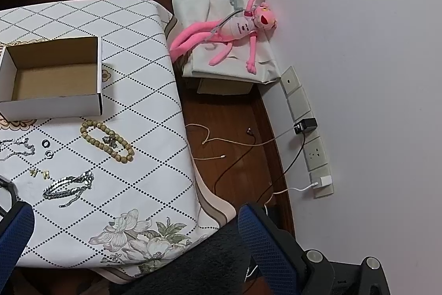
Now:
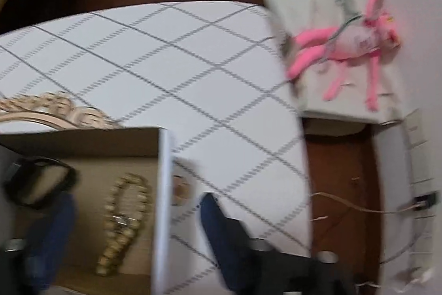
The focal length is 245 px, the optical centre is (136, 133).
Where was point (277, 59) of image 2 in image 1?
[158, 25]
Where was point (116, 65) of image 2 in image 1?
[72, 27]
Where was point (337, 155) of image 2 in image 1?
[231, 112]
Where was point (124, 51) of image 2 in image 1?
[76, 20]
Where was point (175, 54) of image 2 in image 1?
[103, 22]
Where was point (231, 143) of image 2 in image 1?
[130, 56]
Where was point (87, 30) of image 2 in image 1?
[54, 10]
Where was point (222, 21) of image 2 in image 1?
[130, 7]
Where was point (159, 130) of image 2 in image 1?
[96, 38]
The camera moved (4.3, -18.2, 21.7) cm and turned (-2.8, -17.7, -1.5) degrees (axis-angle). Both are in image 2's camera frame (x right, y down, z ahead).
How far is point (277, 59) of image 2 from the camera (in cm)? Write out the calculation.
In image 1: (158, 25)
Lens distortion: too large to triangulate
Estimated depth ≈ 23.9 cm
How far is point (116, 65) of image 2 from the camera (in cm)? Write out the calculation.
In image 1: (72, 27)
Lens distortion: too large to triangulate
Estimated depth ≈ 27.8 cm
